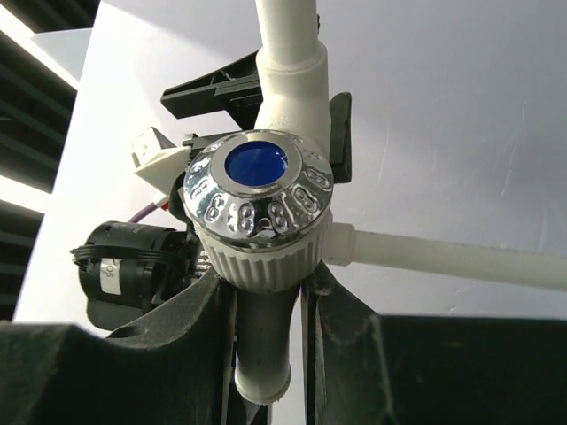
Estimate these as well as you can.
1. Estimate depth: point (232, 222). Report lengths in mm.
103
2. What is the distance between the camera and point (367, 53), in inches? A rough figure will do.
26
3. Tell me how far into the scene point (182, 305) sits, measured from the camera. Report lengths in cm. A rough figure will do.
9
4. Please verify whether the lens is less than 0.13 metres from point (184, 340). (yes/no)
Yes
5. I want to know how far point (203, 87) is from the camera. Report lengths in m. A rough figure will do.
0.26
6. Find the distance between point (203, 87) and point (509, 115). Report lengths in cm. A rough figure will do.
54
